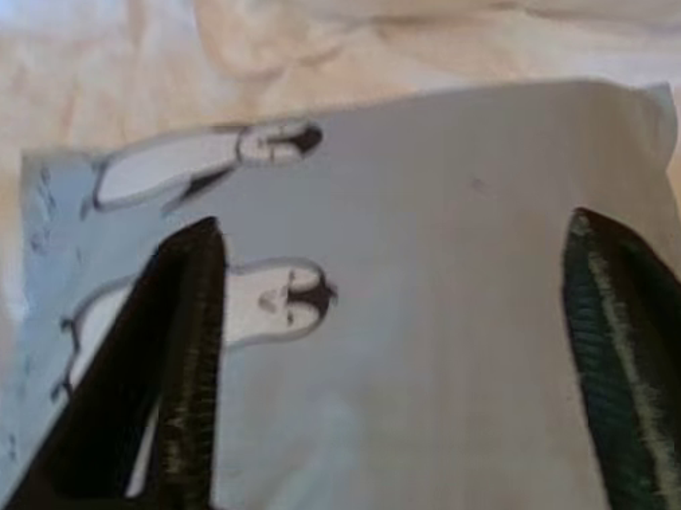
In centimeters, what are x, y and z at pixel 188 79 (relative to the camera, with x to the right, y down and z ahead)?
(-12.2, -14.1, 70.3)

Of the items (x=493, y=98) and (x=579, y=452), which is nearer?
(x=579, y=452)

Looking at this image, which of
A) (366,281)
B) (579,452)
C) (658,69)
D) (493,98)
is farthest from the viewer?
(658,69)

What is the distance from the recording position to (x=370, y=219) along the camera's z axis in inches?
14.07

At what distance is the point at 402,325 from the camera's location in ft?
1.02

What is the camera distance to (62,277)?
40.9cm

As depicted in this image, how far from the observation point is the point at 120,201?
420 millimetres

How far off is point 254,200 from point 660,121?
265 millimetres

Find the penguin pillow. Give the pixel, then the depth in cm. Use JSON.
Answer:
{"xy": [438, 375], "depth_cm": 29.6}

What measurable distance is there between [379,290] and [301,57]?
1.414ft

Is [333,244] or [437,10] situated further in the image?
[437,10]

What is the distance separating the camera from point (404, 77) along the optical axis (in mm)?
703

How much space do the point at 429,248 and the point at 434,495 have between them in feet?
0.36

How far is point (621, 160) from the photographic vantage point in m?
0.43

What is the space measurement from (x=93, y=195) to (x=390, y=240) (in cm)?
17.8

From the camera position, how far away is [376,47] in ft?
2.38

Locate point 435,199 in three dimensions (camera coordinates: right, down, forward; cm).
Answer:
(4.0, -2.3, 36.6)

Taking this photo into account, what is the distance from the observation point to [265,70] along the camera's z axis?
707 millimetres
